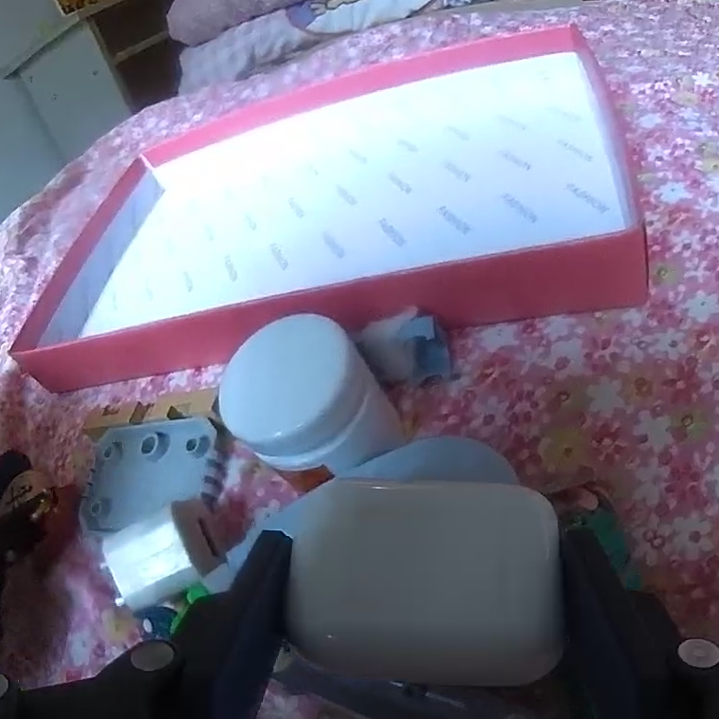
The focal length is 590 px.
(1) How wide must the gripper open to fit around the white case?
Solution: ~50 mm
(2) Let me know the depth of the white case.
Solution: ~102 mm
